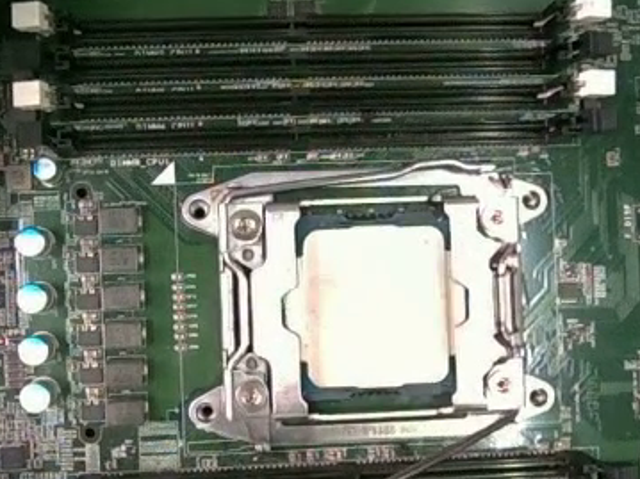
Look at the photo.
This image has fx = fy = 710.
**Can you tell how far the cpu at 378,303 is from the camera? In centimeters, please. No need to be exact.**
19 cm

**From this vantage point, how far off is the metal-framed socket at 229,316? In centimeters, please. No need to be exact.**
19 cm

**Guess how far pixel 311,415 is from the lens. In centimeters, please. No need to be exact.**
19 cm

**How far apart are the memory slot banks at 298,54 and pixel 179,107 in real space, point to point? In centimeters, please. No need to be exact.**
4 cm

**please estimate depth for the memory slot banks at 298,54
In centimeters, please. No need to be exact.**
20 cm

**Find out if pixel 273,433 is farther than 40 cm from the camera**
no

